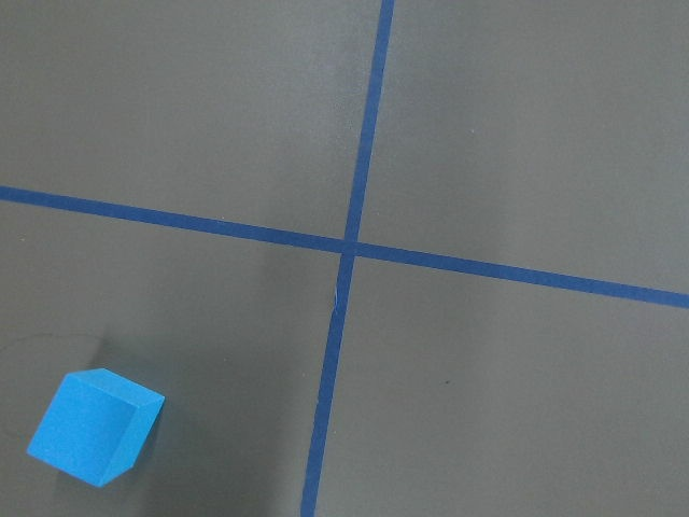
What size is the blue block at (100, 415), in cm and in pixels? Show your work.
True size ≈ 6.3 cm
Opposite edges: (72, 474), (119, 376)
Size in the image = sqrt((119 - 72)^2 + (474 - 376)^2) = 109 px
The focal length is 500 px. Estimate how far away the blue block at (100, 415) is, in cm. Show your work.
Depth = focal length * true size / size in the image = 500 * 6.3 / 109 = 28.9 cm
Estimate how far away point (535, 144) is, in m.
0.38
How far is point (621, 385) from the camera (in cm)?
35.7
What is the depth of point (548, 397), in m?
0.35
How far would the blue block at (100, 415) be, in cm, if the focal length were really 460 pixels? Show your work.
Depth = focal length * true size / size in the image = 460 * 6.3 / 109 = 26.6 cm
